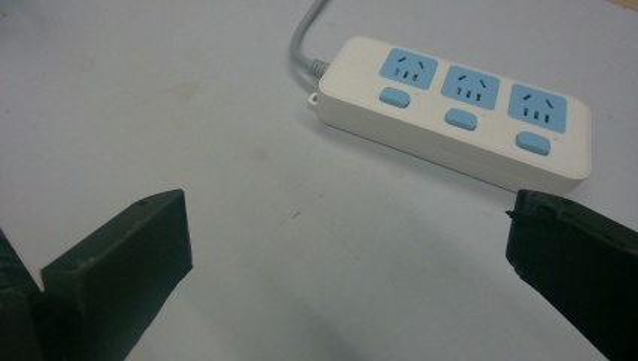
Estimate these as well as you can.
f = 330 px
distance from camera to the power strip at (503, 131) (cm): 19.4
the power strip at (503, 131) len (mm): 165
